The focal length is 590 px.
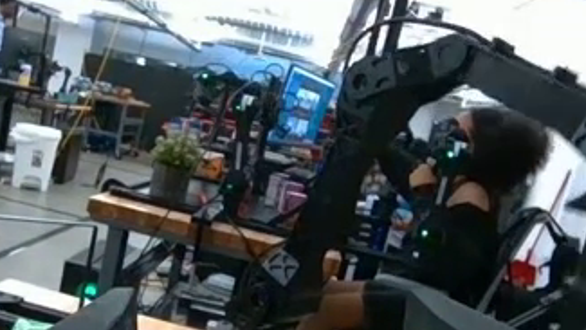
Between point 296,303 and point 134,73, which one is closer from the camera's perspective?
point 296,303

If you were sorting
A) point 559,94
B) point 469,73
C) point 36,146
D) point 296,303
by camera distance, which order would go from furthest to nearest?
point 36,146 → point 296,303 → point 469,73 → point 559,94

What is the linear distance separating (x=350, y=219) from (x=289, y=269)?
89 mm

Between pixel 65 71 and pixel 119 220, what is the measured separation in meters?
3.89

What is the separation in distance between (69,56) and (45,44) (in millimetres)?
229

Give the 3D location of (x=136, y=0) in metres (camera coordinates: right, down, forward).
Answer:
(-1.377, -1.425, 5.097)

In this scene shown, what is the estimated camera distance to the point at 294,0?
16.743ft

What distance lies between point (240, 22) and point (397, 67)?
4721 millimetres

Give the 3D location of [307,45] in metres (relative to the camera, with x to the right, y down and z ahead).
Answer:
(0.104, -1.013, 5.178)

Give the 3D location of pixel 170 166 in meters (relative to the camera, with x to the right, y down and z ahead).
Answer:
(-0.439, 0.008, 2.049)

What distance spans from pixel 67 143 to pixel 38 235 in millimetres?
1501

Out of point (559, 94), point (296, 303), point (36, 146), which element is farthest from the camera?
point (36, 146)

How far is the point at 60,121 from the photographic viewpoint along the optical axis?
5.35m

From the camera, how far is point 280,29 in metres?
5.16

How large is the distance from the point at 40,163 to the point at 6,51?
104.0cm

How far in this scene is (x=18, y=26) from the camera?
5149 mm

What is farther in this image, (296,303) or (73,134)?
(73,134)

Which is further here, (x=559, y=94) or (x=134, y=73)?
(x=134, y=73)

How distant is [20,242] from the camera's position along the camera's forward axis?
3.90m

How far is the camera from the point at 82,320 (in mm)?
84

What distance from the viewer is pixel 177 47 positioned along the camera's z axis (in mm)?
5215

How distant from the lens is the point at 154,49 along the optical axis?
5.22m

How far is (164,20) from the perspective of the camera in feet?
16.84
